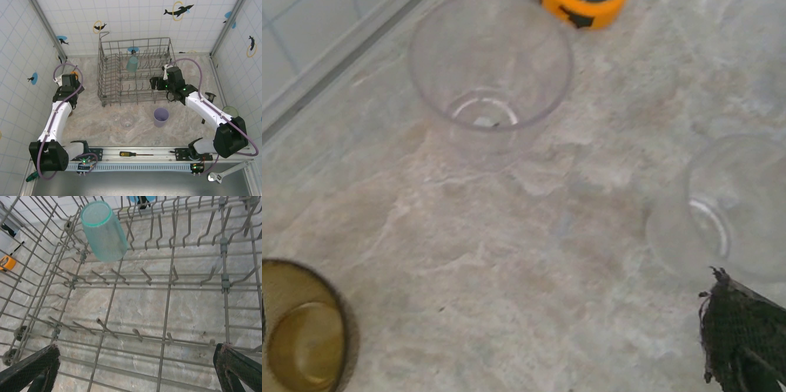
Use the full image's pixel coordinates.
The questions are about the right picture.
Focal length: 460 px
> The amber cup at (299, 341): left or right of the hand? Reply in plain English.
To grasp the amber cup at (299, 341), the jaws have to slide left.
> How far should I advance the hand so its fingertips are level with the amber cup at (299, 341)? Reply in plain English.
Depth-wise, along the approach, the amber cup at (299, 341) lies in front of the fingers by 10.9 cm.
